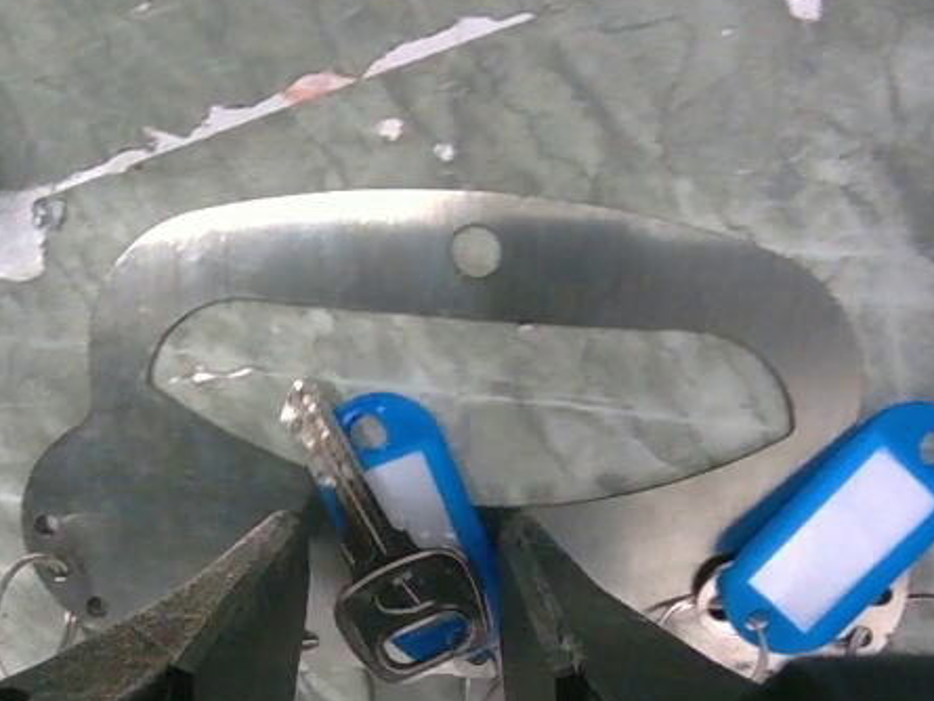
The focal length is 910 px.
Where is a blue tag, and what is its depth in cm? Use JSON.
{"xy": [874, 504], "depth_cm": 14.4}
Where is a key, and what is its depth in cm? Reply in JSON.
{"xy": [410, 609], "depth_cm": 15.6}
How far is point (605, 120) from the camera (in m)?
0.132
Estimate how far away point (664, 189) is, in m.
0.135
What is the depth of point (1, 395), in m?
0.153
